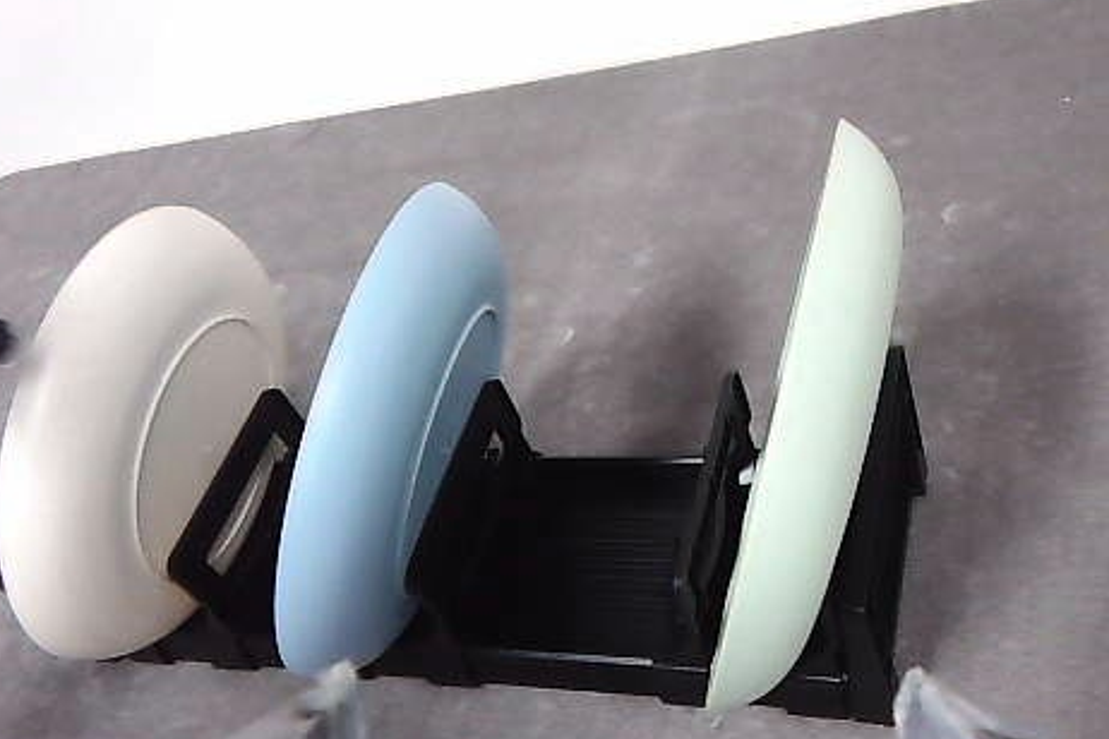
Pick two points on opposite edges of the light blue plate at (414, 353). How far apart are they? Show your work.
Actual span: about 18.0 cm
Edges: (302, 669), (472, 202)
Span in pixels = sqrt((472 - 302)^2 + (669 - 202)^2) = 497 px
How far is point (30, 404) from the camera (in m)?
0.383
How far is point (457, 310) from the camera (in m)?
0.379
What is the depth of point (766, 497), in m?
0.281
